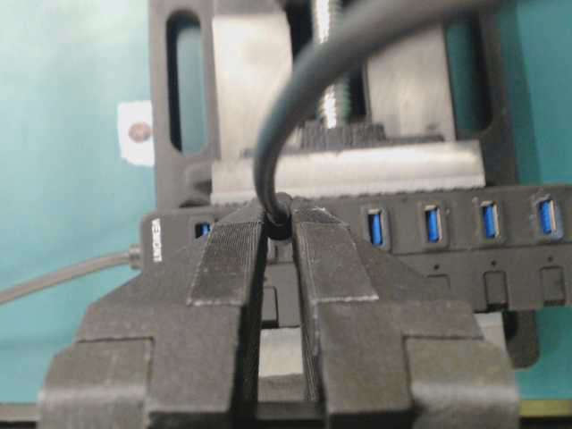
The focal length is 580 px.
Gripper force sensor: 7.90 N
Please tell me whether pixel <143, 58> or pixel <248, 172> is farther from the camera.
Pixel <143, 58>
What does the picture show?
A robot gripper with dark, ridged fingers is over a black USB hub with blue ports, held in a vise on a teal surface, with a grey cable running down to the fingertips.
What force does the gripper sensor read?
The gripper force sensor reads 7.90 N.
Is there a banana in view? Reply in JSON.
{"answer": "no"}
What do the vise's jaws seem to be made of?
Silvery metal
